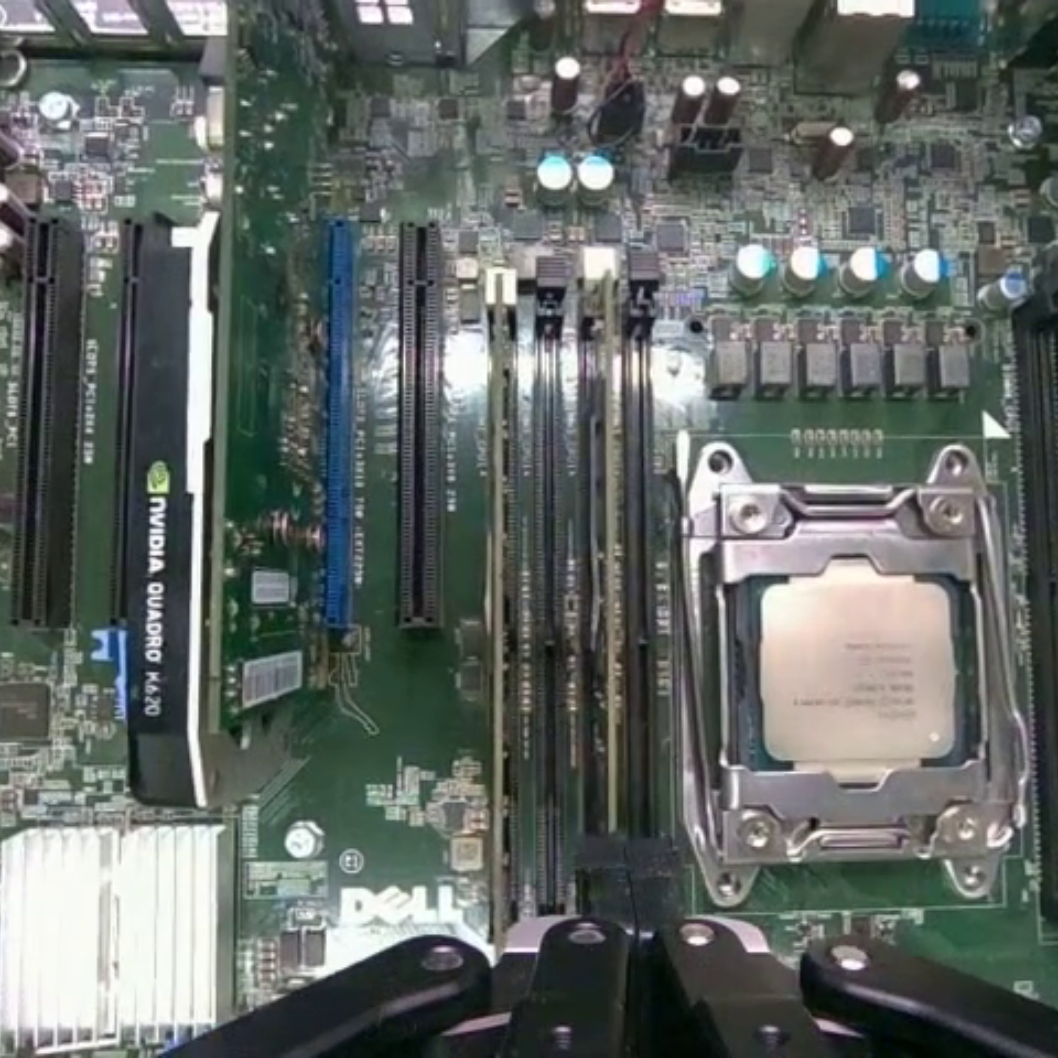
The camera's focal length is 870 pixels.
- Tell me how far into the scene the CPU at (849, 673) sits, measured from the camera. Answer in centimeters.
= 19.0
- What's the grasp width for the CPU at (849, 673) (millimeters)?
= 44
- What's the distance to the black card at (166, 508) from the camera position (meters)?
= 0.125
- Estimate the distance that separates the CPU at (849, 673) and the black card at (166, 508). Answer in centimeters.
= 14.0
